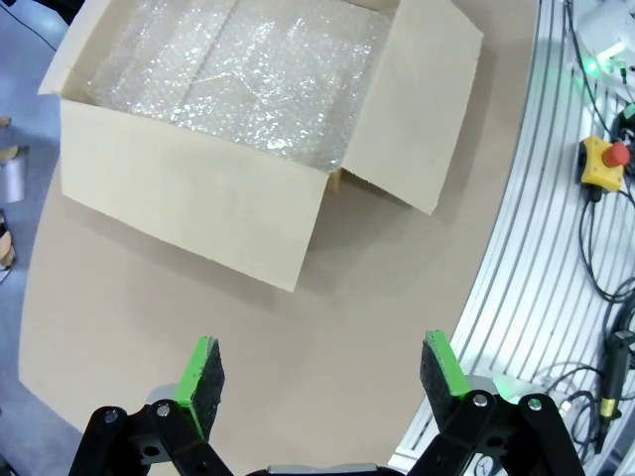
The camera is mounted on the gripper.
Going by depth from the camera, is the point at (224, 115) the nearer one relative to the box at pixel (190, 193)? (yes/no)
No.
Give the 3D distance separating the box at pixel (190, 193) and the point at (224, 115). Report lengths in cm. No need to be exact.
Roughly 12 cm.
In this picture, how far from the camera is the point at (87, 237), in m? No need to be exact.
Roughly 0.43 m.
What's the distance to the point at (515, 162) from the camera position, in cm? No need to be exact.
Roughly 53 cm.
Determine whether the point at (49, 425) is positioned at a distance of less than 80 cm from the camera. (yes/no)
No.
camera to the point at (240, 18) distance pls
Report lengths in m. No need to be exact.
Roughly 0.41 m.
